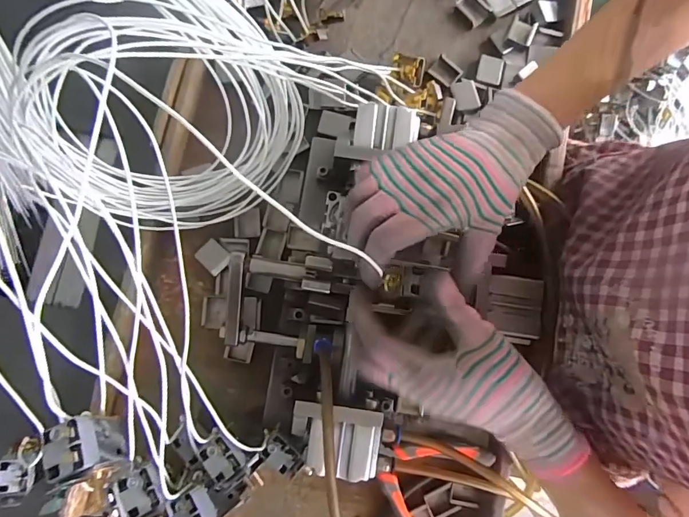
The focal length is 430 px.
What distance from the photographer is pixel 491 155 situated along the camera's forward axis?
0.295 meters

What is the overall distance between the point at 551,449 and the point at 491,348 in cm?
7.6

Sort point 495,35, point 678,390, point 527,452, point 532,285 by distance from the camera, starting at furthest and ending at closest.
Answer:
1. point 495,35
2. point 532,285
3. point 527,452
4. point 678,390

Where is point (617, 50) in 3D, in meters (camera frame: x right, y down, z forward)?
(0.188, -0.143, 0.295)

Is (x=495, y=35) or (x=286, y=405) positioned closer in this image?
(x=286, y=405)

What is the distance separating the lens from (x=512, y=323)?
378mm

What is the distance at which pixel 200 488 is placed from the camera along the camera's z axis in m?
0.321

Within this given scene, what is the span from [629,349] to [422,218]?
0.144 meters

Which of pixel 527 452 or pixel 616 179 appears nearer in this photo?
pixel 527 452

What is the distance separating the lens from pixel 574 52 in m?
0.306

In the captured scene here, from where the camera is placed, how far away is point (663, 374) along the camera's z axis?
0.229 meters

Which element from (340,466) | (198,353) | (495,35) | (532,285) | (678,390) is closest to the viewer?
(678,390)

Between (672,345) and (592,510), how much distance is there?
0.127 meters

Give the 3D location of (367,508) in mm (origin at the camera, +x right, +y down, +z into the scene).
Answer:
(22, 247, 424)

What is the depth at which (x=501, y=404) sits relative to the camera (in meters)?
0.296

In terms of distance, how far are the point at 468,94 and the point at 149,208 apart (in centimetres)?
34.6

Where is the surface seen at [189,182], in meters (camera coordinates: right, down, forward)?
(-0.153, -0.075, 0.421)

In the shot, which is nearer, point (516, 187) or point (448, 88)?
point (516, 187)

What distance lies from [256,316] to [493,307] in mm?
222

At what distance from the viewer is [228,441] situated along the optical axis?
319mm

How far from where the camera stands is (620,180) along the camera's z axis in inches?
13.96

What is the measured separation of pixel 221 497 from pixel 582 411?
0.288 meters

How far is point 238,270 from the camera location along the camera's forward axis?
0.368 m
